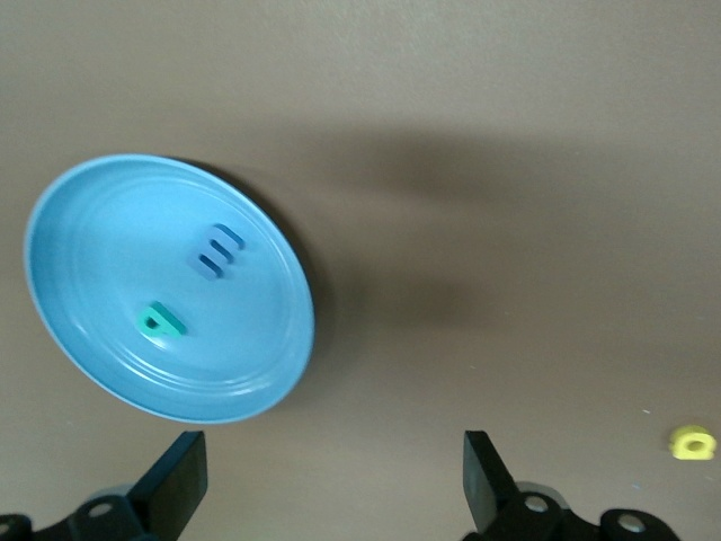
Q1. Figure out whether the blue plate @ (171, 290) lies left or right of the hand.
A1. left

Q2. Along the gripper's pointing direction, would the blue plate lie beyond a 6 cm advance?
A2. yes

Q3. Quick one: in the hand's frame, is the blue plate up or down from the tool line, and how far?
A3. up: 3.9 cm

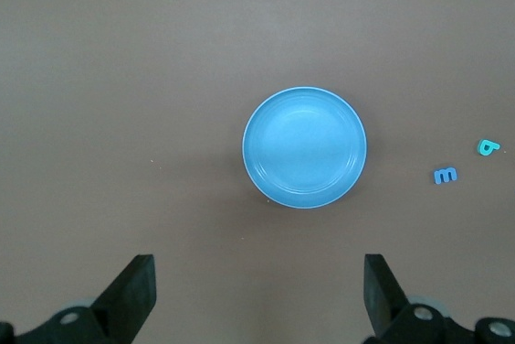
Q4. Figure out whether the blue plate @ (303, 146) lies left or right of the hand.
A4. right

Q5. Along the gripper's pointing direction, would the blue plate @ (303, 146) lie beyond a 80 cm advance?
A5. no

